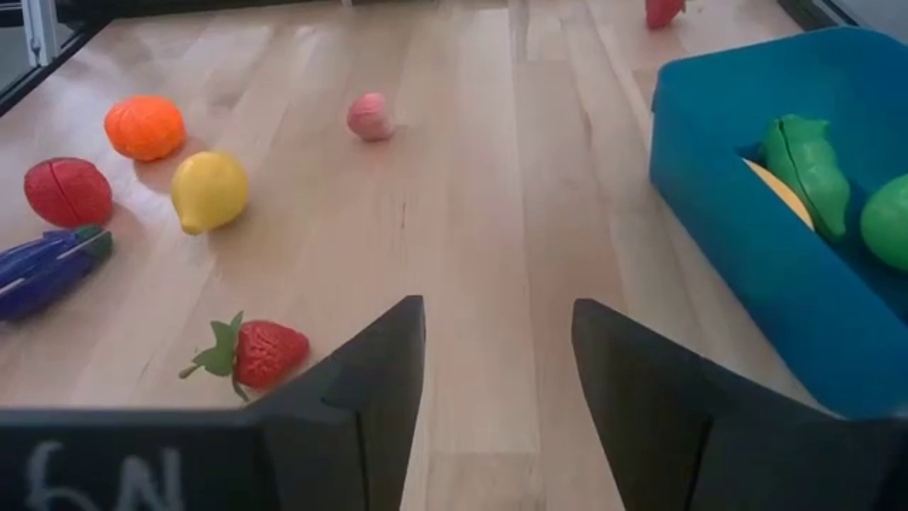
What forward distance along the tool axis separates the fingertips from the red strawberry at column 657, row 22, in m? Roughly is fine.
0.35 m
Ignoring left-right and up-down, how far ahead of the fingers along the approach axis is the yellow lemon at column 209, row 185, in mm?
176 mm
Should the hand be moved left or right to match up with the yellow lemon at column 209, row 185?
Left
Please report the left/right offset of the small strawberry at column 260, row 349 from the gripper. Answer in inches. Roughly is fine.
Left by 4 in
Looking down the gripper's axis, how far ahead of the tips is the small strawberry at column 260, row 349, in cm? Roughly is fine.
9 cm
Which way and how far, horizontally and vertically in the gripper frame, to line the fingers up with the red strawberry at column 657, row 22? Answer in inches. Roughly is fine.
Right by 7 in and up by 4 in
